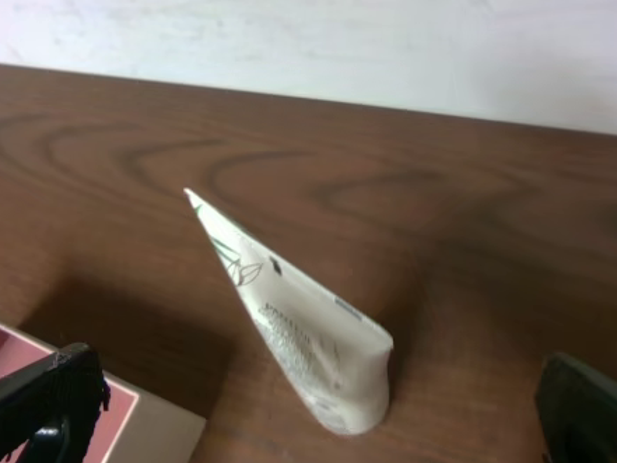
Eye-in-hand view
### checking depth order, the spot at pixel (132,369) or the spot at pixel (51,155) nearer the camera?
spot at pixel (132,369)

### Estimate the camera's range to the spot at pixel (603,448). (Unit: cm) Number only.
7.4

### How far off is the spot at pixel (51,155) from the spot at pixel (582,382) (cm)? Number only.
50.8

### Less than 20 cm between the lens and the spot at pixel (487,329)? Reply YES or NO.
NO

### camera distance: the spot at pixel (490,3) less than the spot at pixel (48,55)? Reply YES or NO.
YES

